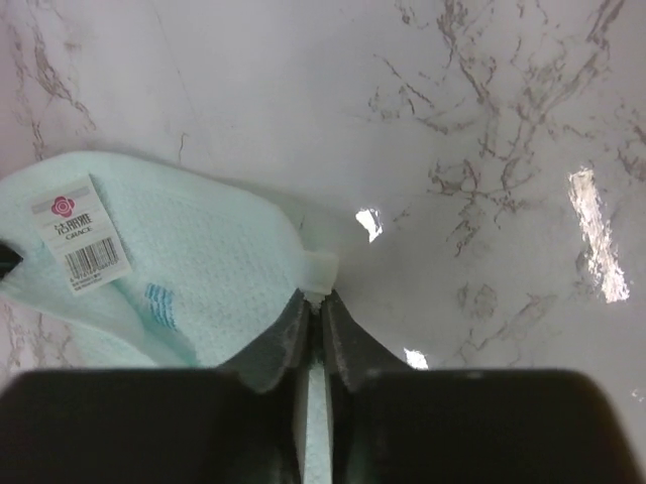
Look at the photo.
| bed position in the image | Not in frame. |
| real distance the point at [284, 341] to the mint cloth @ [182, 272] (cm) | 10 |
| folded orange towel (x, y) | Not in this picture. |
